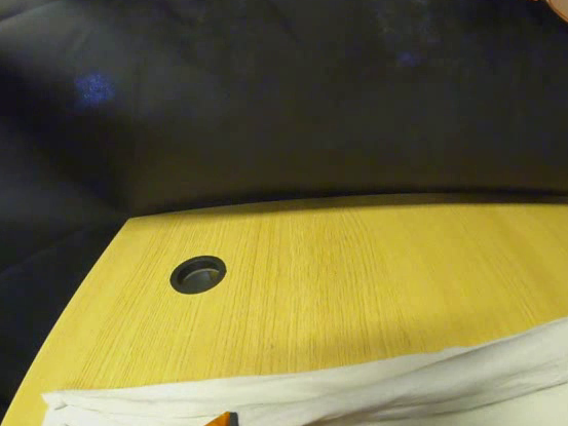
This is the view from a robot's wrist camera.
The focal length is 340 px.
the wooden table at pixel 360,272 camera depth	26.7 centimeters
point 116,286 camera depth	28.3 centimeters
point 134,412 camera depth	14.5 centimeters
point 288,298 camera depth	24.8 centimeters
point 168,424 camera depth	13.8 centimeters
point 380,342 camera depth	19.9 centimeters
